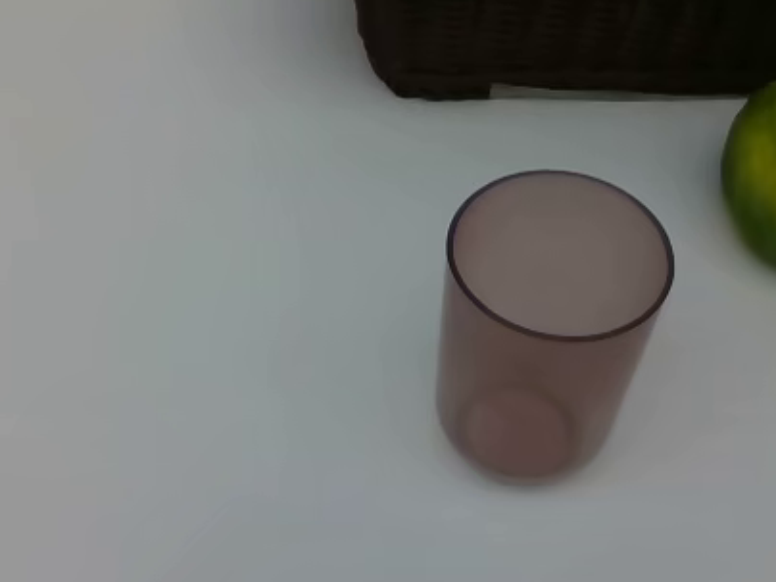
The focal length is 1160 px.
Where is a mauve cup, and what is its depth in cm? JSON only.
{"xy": [559, 279], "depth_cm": 36.9}
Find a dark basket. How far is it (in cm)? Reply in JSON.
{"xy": [692, 6], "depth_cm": 47.5}
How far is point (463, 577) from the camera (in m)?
0.385
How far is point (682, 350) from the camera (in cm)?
44.6
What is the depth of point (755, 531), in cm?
39.8
